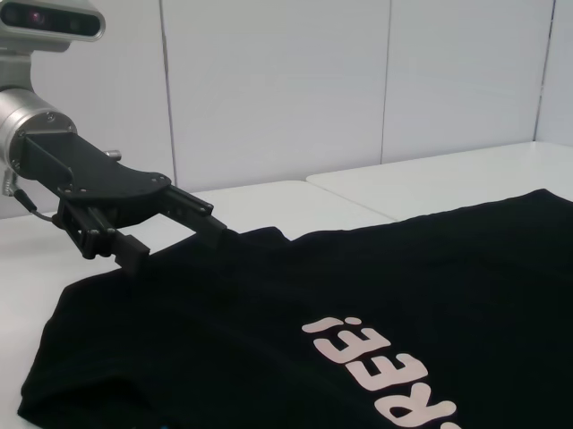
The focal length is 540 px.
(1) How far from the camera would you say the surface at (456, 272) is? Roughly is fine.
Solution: Around 548 mm.
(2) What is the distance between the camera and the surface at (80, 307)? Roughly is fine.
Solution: Around 463 mm.
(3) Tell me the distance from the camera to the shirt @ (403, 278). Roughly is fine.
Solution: 534 mm, roughly.
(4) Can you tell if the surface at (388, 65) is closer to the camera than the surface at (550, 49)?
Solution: yes
